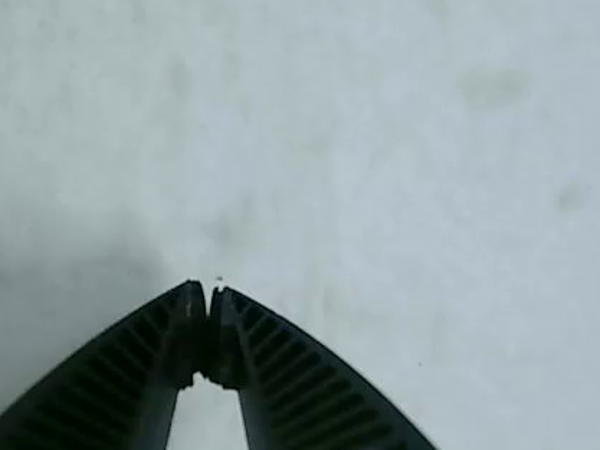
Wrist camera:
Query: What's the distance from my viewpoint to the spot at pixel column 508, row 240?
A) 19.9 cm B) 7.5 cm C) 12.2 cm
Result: A)
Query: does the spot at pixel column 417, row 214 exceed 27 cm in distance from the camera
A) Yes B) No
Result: B)
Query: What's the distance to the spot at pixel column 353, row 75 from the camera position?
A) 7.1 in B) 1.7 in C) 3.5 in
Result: A)
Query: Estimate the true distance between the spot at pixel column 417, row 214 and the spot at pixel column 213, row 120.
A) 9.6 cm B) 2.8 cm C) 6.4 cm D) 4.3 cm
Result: C)
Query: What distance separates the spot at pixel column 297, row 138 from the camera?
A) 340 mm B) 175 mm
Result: B)
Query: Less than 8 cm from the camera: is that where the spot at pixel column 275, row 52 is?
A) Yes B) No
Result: B)
